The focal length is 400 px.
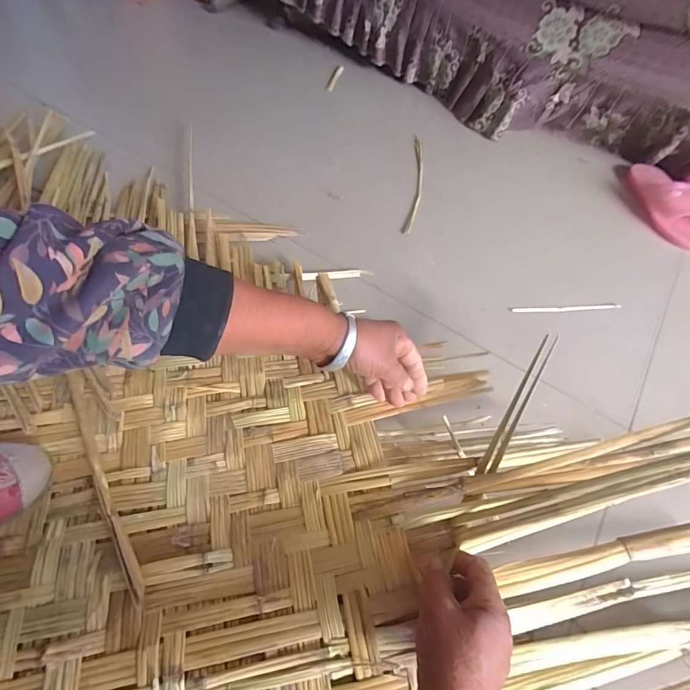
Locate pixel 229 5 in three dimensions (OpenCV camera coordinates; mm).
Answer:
(-371, -1092, 1289)

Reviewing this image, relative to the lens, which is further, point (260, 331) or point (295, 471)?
point (295, 471)

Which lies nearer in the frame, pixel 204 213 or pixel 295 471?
pixel 295 471

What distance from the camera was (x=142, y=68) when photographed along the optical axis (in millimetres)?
1482

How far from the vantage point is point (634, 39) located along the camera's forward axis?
2.342ft

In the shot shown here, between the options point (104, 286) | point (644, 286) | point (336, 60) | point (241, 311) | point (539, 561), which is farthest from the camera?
point (336, 60)

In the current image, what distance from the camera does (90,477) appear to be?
1.427ft

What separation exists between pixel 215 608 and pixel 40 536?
19.8 centimetres

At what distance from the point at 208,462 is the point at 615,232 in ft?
2.645

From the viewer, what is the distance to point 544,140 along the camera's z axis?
88.9 centimetres

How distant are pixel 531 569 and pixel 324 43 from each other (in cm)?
130.1

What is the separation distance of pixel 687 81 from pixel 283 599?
100.8cm

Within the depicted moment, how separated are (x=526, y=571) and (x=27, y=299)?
0.443 m

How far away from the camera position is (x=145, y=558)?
388 mm

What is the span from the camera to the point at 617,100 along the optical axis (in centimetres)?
78.2

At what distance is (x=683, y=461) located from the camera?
30.3 cm

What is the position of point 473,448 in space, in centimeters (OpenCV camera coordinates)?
(14.2, 11.4, 44.1)

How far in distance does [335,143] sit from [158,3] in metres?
0.747

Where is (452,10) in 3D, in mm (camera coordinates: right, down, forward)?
(230, -715, 856)

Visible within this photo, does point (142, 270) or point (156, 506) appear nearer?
point (142, 270)

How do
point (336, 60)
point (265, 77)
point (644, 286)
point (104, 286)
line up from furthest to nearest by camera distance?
point (265, 77), point (336, 60), point (644, 286), point (104, 286)

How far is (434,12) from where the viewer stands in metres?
0.888

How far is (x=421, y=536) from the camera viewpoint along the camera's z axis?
37.9 centimetres
